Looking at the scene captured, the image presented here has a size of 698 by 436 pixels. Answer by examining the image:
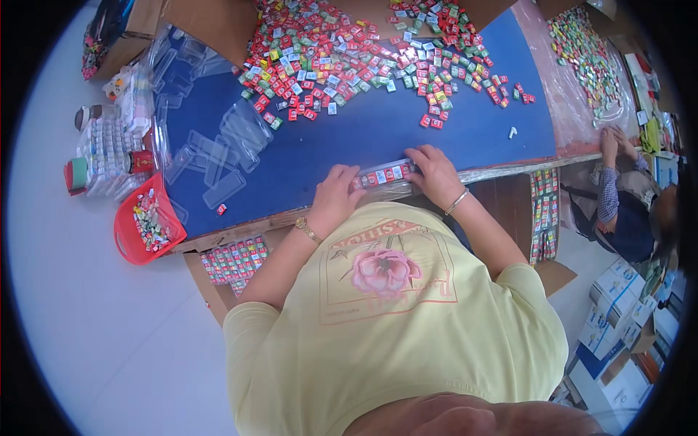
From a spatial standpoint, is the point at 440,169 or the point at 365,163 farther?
the point at 365,163

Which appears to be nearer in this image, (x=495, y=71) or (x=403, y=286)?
(x=403, y=286)

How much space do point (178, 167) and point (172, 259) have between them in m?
0.43

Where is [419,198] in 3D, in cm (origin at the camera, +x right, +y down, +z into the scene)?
(14.4, -4.7, 45.6)

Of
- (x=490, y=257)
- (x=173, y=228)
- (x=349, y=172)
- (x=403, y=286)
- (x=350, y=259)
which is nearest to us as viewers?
(x=403, y=286)

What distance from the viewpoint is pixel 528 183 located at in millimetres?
416

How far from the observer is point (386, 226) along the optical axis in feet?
1.11

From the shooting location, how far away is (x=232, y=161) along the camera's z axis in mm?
466

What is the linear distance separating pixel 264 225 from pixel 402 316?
385mm

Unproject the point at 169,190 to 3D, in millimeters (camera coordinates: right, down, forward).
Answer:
(-526, -90, 492)

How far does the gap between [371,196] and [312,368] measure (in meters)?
0.34

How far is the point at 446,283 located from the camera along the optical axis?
21.7cm

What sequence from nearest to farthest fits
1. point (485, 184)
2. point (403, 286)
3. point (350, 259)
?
point (403, 286) < point (350, 259) < point (485, 184)

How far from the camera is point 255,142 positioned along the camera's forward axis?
1.475 feet

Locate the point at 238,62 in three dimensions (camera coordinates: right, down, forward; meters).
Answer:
(-0.245, -0.346, 0.352)

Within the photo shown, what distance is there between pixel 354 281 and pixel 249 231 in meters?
0.35

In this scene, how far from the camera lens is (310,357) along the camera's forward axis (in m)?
0.18

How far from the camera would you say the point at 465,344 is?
15.9 cm

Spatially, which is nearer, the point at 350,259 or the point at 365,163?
the point at 350,259

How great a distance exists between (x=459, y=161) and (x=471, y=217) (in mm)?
158

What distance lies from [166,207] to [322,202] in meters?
0.52

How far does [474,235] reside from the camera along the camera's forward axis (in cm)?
34.0

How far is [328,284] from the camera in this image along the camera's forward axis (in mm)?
243
